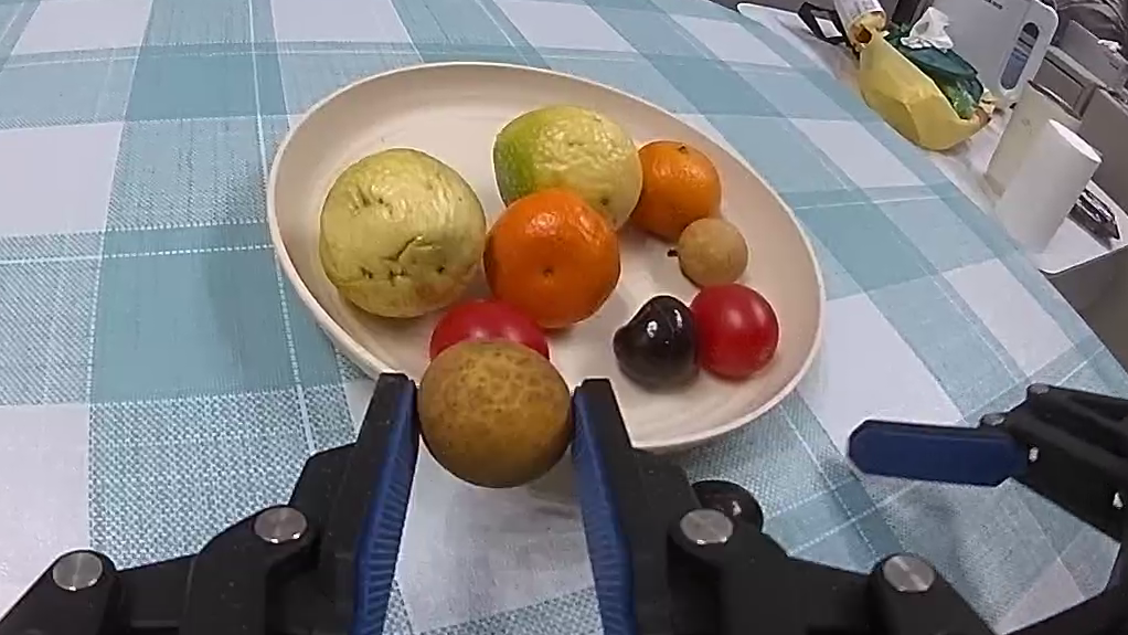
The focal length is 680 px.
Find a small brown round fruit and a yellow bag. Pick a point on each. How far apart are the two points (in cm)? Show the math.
Small brown round fruit: at (493, 412), depth: about 10.9 cm
Yellow bag: at (916, 97), depth: about 62.8 cm
Difference across the image: about 48.9 cm
Depth difference = 62.8 - 10.9 = 51.9 cm
Total distance = sqrt(difference across the image^2 + depth difference^2) = sqrt(48.9^2 + 51.9^2) = 71.3 cm
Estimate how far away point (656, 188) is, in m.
0.249
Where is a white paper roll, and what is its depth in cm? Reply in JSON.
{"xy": [1043, 191], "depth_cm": 51.1}
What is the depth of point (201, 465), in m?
0.154
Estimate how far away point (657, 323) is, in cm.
19.5
